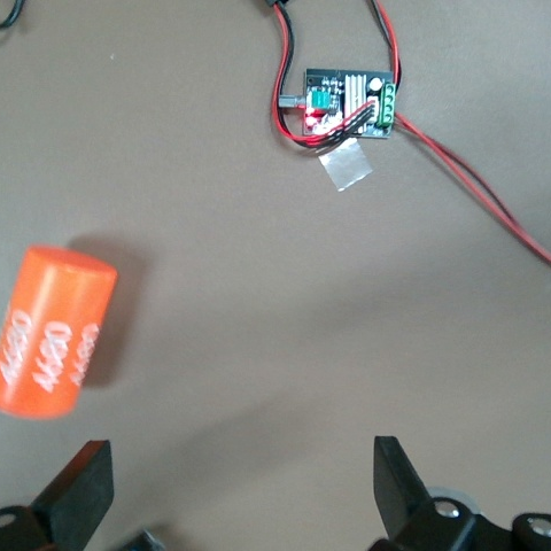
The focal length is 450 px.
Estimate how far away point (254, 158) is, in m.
0.25
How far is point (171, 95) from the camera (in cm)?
24.8
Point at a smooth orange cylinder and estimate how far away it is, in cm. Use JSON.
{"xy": [61, 293], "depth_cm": 21.8}
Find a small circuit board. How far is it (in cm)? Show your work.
Pixel: (336, 92)
Endpoints: (305, 101), (393, 105)
Span in the image = √((393 - 305)² + (105 - 101)²) = 88 px
Real span ≈ 4.8 cm
Distance from the camera = focal length · real span / span in the image = 450 · 4.8 / 88 = 24.5 cm
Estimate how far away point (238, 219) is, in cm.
25.8
